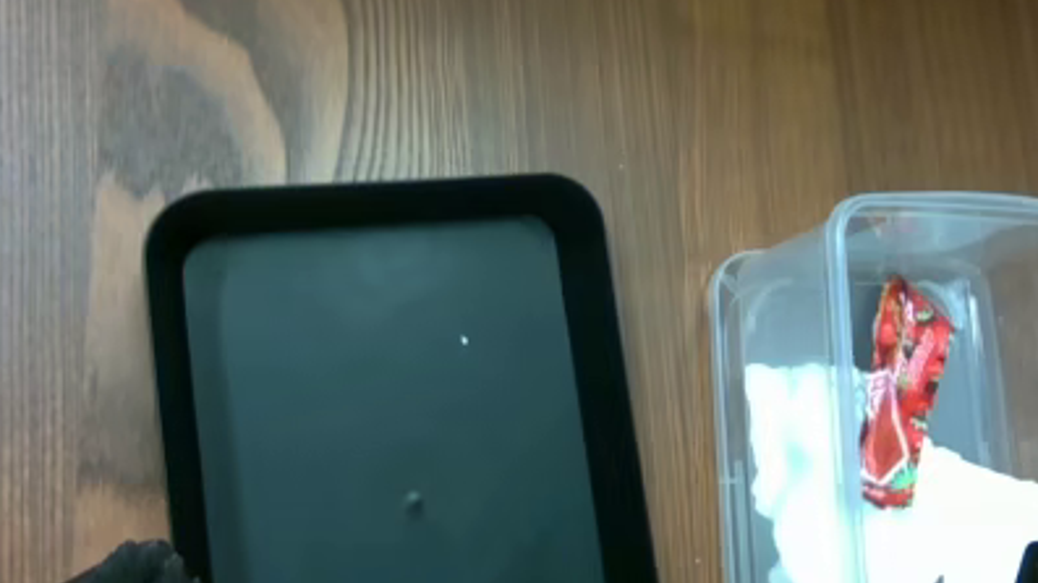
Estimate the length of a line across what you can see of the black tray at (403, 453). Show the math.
Physical span ≈ 19.9 cm
Edge pixels: (172, 499), (637, 451)
Span in pixels = √((637 - 172)² + (499 - 451)²) = 467 px
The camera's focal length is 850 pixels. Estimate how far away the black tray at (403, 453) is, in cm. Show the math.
Distance from the camera = focal length · physical span / span in pixels = 850 · 19.9 / 467 = 36.2 cm
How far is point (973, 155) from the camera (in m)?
0.530
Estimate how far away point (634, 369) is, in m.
0.422
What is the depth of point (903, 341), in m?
0.469
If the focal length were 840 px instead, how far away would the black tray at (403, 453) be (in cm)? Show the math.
Distance from the camera = focal length · physical span / span in pixels = 840 · 19.9 / 467 = 35.8 cm
